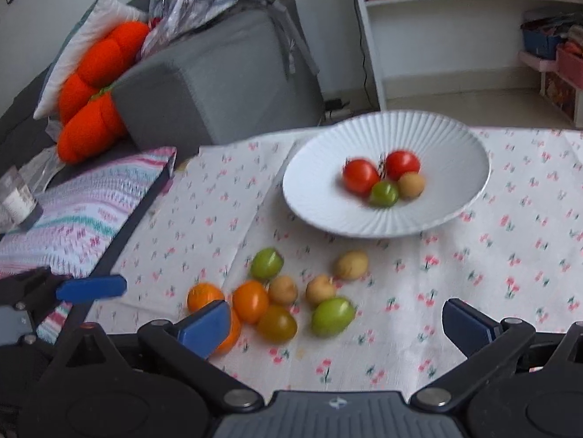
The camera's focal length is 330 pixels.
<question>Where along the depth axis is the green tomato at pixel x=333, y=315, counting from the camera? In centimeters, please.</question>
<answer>23.7cm</answer>
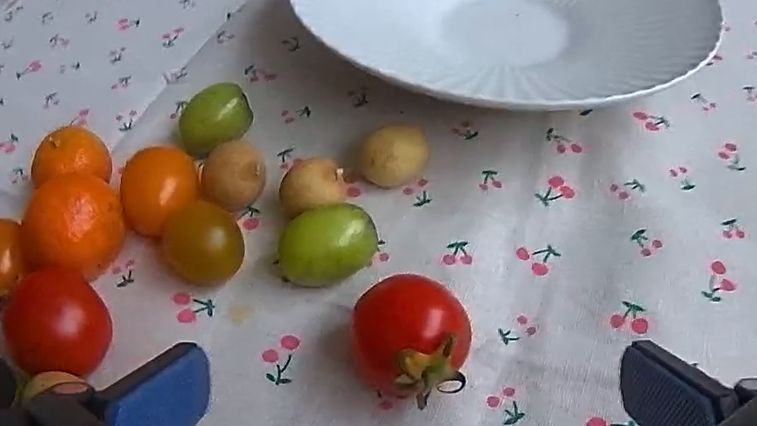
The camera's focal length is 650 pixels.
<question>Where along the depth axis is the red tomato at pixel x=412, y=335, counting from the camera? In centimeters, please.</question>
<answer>18.1cm</answer>
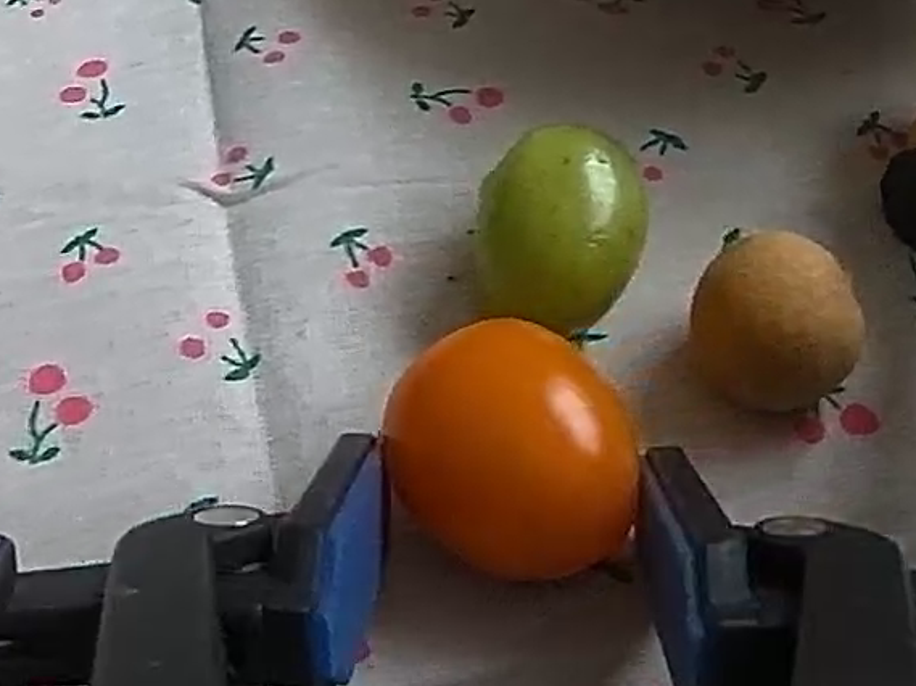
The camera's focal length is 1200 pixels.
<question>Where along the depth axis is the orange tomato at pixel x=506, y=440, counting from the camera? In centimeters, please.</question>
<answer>14.1cm</answer>
